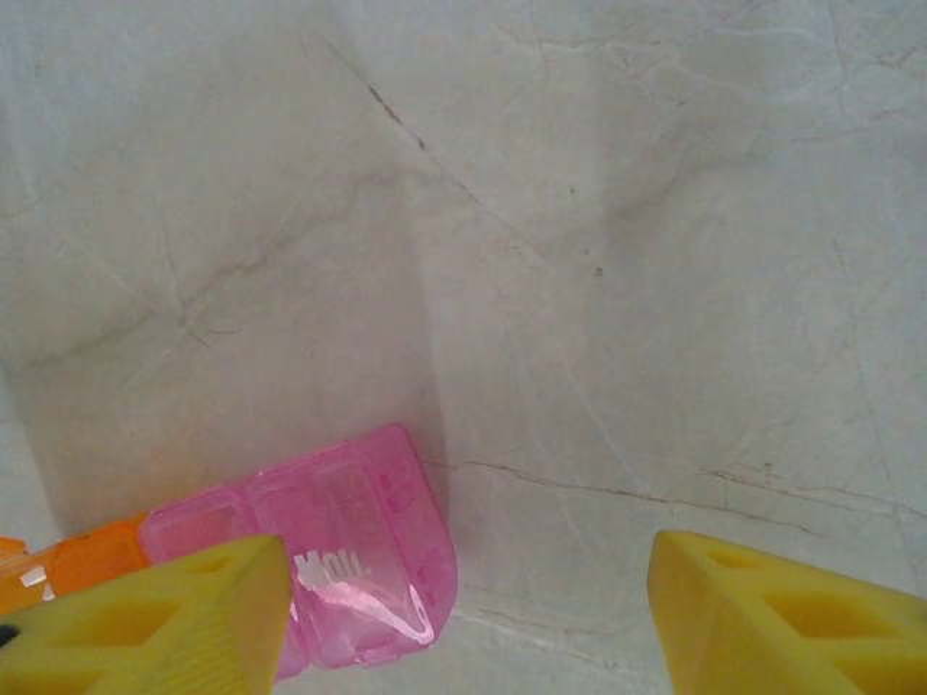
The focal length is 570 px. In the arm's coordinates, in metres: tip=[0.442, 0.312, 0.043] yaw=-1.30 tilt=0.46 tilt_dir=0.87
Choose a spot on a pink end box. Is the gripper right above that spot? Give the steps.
Pink end box: pixel (355, 550)
Where the gripper would land: (497, 510)
Error right in the image ≈ -0.022 m
Error up in the image ≈ -0.002 m
Image right, in the arm's axes = (cos(yaw), sin(yaw)) = (cos(-1.30), sin(-1.30)) = (0.267, -0.964)
Image up, in the arm's axes = (-sin(yaw), cos(yaw)) = (0.964, 0.267)
Move = error right × image right + error up × image up = -0.022 × (0.267, -0.964) + (-0.002) × (0.964, 0.267) = (-0.008, 0.021) m
New position = tip + move = (0.442, 0.312) + (-0.008, 0.021) = (0.434, 0.333) m
Length of the move = √((-0.008)² + 0.021²) = 0.022 m
Lined up (within 0.02 m)? 0.022 ≥ 0.02, so no
